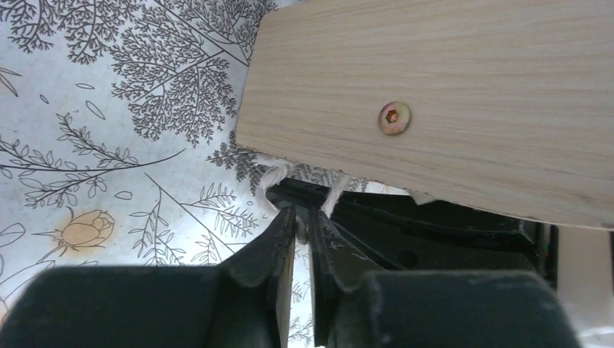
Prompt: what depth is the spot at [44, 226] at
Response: 0.123 m

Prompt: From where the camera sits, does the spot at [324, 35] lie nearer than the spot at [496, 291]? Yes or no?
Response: no

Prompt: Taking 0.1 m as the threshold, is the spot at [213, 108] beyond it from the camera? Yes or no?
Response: yes

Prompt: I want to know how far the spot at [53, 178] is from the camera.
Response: 0.122 m

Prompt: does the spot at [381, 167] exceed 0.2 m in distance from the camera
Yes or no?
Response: no

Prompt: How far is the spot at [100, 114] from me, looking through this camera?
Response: 0.129 m

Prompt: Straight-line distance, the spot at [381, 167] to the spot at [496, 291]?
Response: 0.081 m

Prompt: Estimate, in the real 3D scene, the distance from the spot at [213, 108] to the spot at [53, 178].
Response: 0.075 m

